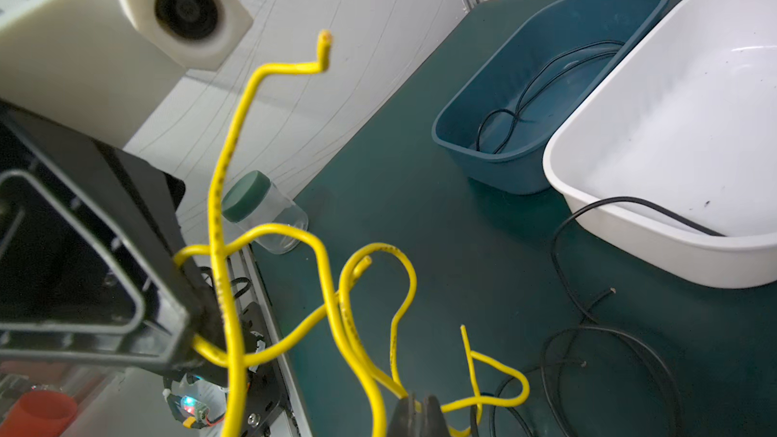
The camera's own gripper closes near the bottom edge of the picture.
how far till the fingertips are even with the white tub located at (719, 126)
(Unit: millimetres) about 207 mm
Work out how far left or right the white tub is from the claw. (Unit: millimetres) right: 250 mm
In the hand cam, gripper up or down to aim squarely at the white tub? up
